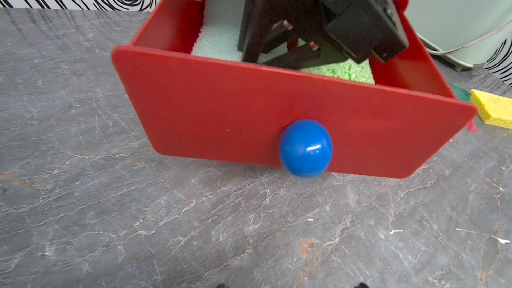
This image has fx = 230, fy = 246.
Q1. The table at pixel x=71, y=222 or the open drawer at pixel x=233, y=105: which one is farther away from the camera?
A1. the table

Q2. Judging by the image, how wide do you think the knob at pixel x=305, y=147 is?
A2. ~29 mm

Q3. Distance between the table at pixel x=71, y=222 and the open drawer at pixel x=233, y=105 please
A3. ~169 mm

